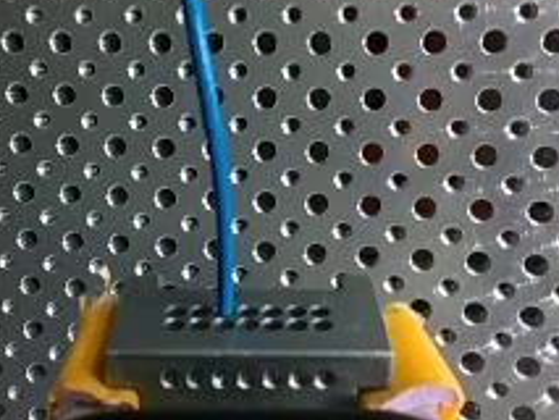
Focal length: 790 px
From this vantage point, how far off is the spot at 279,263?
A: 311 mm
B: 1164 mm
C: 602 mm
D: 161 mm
A
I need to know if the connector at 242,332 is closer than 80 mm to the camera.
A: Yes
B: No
B
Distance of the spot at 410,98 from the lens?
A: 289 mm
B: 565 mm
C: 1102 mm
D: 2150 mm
A
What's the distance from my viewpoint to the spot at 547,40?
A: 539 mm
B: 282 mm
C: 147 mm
B
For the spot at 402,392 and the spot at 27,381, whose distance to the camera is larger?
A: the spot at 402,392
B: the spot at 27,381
B
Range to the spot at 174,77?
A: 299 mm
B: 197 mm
A
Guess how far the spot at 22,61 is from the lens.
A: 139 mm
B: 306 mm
B
